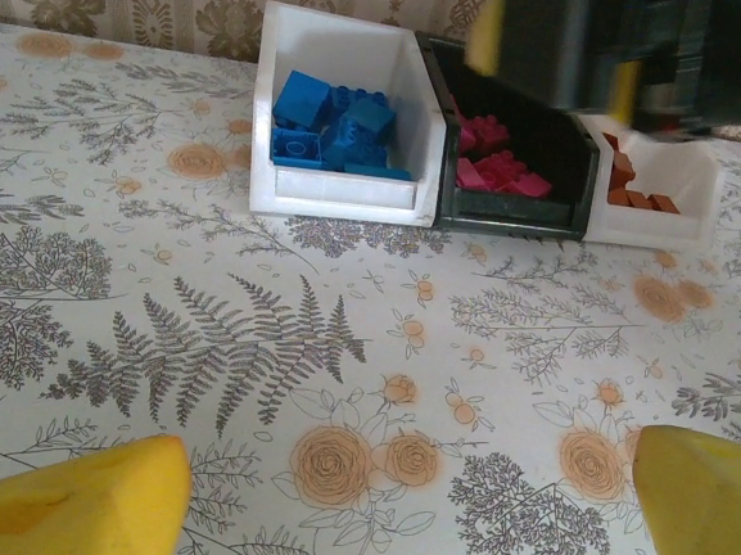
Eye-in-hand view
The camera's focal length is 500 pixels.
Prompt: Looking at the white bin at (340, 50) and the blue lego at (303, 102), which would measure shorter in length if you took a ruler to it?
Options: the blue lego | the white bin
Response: the blue lego

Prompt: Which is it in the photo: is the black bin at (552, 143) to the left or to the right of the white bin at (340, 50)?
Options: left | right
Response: right

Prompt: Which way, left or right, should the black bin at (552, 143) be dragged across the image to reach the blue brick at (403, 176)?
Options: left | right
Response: left

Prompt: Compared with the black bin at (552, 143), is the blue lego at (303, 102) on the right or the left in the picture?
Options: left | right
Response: left

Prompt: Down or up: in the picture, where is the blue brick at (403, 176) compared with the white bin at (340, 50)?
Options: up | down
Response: down

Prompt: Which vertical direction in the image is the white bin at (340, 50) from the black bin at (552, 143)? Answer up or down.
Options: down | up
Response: up

